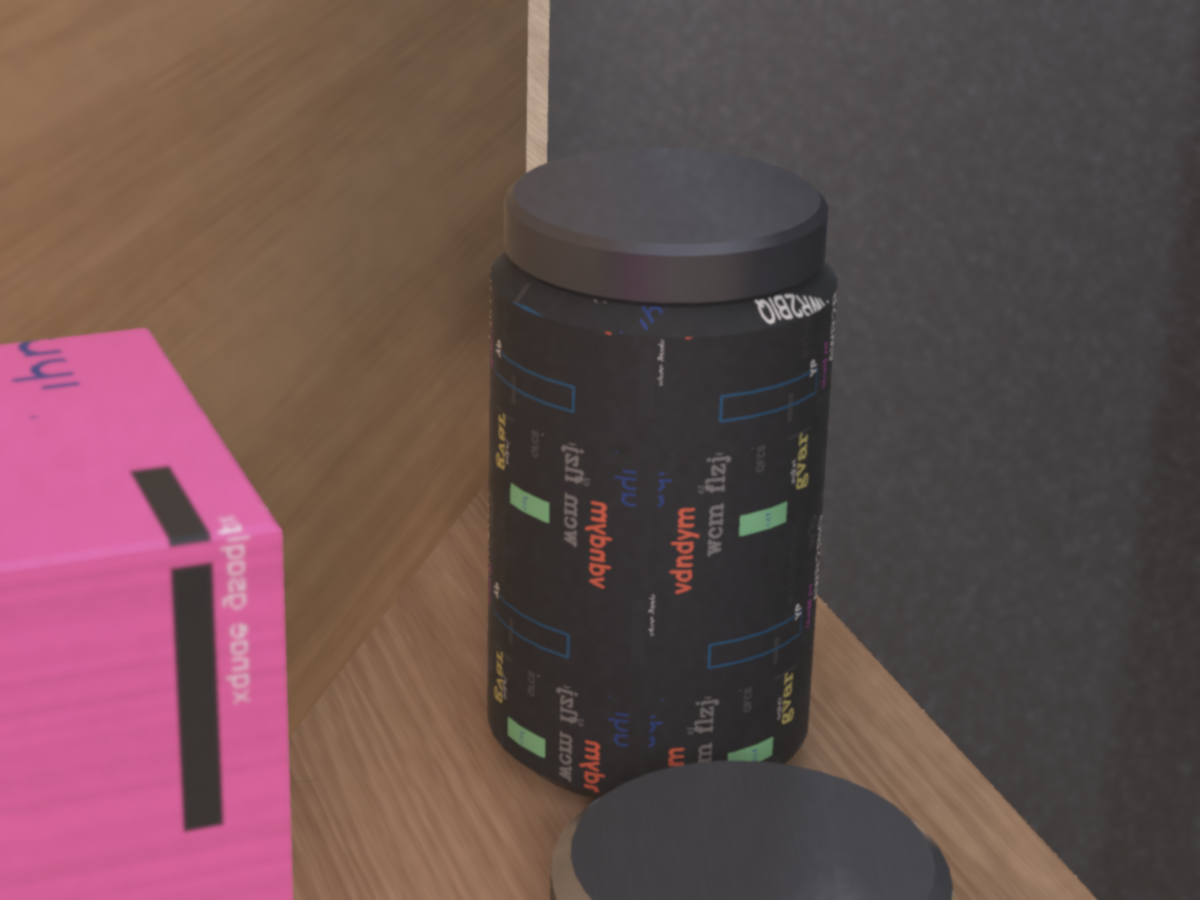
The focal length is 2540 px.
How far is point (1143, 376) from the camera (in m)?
0.715
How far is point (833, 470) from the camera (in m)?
0.930
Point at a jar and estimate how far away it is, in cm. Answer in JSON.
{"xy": [656, 463], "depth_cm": 57.5}
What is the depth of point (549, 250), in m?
0.570
